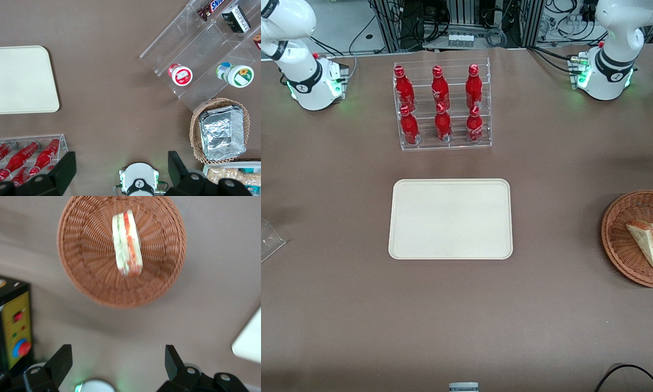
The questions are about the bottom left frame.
Query: Any idea how wide the sandwich at <127, 243> is (millimetres)?
Result: 53
Query: Checking: how far is the tray at <250, 339> from the sandwich at <127, 243> (millimetres)?
Result: 470
